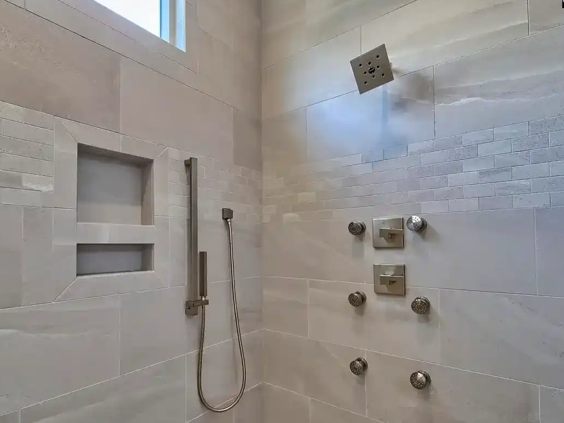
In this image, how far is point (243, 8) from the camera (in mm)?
1916

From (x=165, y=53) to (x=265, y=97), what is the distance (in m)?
0.65

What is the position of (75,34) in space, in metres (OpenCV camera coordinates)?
(-0.69, -0.59, 1.17)

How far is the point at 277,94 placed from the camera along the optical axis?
6.40 ft

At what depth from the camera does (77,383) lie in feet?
3.73

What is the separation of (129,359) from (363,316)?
960 millimetres

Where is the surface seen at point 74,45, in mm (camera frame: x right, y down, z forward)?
(-688, -549, 1171)

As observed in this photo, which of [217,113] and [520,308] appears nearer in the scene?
[520,308]

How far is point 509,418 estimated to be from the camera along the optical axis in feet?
4.15

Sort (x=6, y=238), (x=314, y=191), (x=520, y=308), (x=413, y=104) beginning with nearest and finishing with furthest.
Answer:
(x=6, y=238) → (x=520, y=308) → (x=413, y=104) → (x=314, y=191)

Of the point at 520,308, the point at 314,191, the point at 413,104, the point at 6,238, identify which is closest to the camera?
the point at 6,238

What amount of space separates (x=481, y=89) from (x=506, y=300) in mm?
755

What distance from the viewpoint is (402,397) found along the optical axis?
148 cm

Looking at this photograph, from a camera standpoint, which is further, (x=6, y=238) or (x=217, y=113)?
(x=217, y=113)

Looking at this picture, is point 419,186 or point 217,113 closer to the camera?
point 419,186

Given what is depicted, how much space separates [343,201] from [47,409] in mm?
1324

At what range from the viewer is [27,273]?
3.38ft

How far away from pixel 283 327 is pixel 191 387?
54 centimetres

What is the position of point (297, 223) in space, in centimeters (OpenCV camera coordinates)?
(8, 6, 184)

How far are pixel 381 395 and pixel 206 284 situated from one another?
0.87 m

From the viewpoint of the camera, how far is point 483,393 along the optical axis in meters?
1.31

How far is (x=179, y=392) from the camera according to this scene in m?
1.47

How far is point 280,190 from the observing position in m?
1.91
